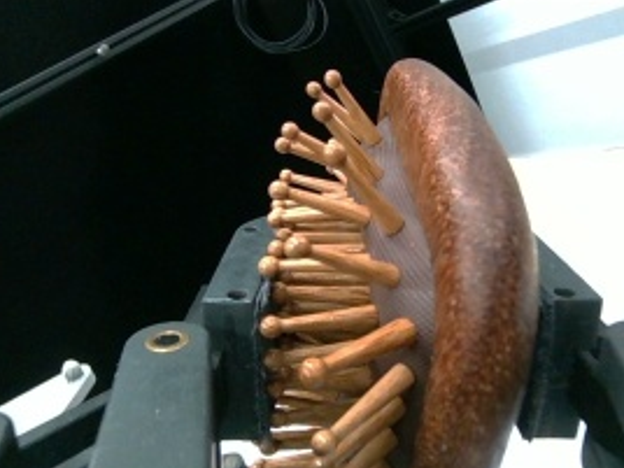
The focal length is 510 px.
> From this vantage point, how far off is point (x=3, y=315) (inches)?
~44 in.
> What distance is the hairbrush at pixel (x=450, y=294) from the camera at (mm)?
~68 mm.
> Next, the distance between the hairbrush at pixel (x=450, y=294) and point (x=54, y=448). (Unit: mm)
~57 mm.
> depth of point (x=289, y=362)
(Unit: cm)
~8 cm.
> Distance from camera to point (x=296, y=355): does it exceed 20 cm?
No.
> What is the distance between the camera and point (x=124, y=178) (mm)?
~1231 mm.
